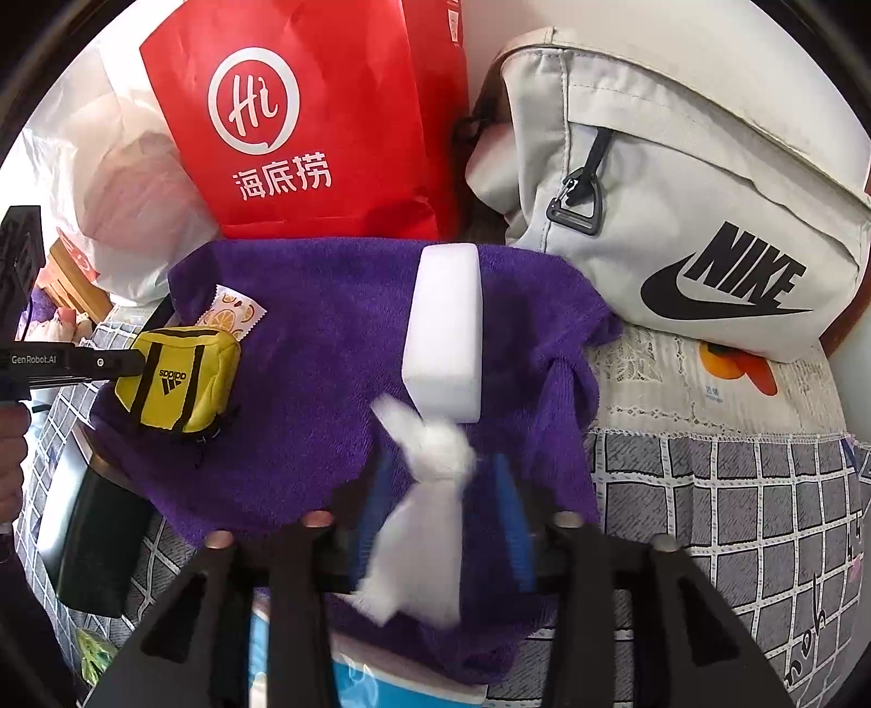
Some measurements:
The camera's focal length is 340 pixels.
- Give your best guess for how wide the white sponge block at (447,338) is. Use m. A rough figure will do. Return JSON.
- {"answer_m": 0.03}
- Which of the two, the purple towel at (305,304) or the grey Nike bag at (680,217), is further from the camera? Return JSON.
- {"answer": "purple towel"}
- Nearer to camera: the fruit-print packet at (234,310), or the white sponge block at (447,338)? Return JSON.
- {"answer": "white sponge block"}
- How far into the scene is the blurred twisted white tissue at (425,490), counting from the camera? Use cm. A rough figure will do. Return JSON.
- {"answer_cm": 13}
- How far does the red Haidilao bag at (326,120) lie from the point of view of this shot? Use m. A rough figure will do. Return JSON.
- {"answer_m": 0.15}
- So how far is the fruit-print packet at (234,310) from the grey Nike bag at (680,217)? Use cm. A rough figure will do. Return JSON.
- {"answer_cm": 31}
